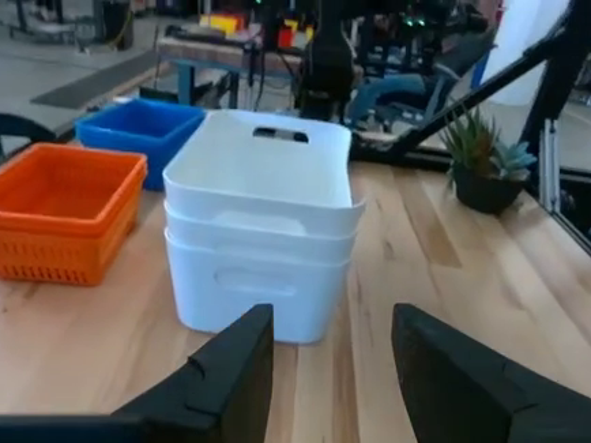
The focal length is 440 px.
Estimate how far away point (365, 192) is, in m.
0.64
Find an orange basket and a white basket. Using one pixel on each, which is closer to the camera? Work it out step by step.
Orange basket: pixel (42, 247), depth ≈ 35.1 cm
White basket: pixel (224, 281), depth ≈ 31.9 cm
Compare the depths: 31.9 < 35.1
Closer to the camera: white basket
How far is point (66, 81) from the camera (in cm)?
392.6
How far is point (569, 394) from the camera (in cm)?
6.3
